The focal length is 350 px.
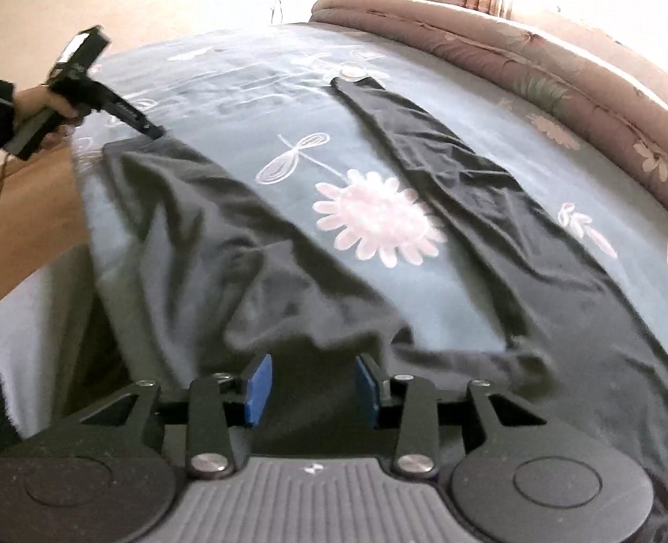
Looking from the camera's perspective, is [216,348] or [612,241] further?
[612,241]

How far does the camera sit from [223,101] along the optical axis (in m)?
0.52

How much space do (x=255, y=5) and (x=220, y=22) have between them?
0.738 ft

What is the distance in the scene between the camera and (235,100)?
0.52m

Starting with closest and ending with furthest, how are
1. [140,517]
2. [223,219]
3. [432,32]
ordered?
[140,517]
[223,219]
[432,32]

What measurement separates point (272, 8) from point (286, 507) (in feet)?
6.93

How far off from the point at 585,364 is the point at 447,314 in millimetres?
147

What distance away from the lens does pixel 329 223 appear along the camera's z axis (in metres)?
0.34

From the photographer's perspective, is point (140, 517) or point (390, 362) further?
point (390, 362)

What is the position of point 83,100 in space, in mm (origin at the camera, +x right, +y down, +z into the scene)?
(-293, -208, 298)

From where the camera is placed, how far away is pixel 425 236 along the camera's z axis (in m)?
0.34

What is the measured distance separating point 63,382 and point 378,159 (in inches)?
17.71

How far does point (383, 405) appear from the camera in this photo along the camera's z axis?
0.319 ft

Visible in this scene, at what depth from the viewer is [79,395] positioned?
0.883 feet

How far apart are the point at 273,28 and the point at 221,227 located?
1.08m

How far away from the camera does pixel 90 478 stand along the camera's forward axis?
1.59 inches

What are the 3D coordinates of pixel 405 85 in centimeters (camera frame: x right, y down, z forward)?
(15.4, -39.1, 65.0)

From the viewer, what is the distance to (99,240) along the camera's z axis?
0.30 metres

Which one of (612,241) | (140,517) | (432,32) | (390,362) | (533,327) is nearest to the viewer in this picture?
(140,517)

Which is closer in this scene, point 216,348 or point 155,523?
point 155,523

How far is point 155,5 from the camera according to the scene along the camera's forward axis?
111.6 cm

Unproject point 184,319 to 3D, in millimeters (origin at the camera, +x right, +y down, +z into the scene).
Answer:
(-115, 37, 249)

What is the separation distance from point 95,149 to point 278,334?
431 mm
